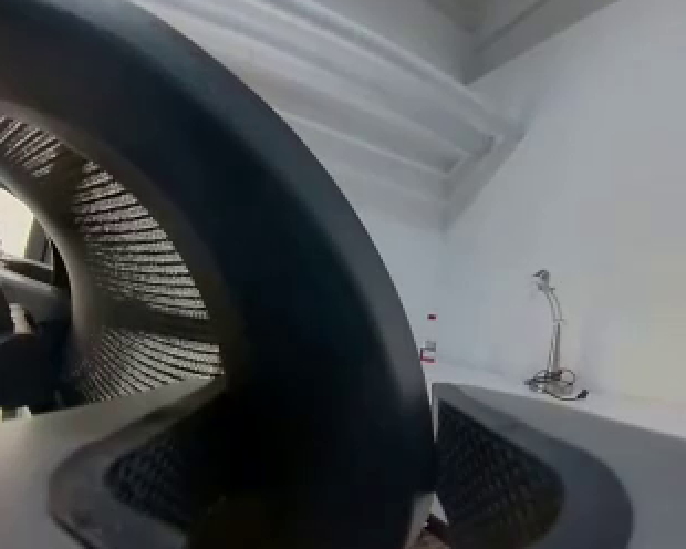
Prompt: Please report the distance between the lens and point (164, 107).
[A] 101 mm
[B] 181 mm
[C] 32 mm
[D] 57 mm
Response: [D] 57 mm

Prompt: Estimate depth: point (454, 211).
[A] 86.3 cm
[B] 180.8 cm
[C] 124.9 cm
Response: [B] 180.8 cm

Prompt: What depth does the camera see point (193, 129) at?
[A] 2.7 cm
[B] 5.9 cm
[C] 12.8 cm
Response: [B] 5.9 cm

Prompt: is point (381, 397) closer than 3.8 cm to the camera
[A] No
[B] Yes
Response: [A] No

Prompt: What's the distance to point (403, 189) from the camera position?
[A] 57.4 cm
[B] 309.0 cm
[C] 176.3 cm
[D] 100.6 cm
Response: [C] 176.3 cm

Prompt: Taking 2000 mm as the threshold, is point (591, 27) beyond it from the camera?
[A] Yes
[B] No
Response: [B] No

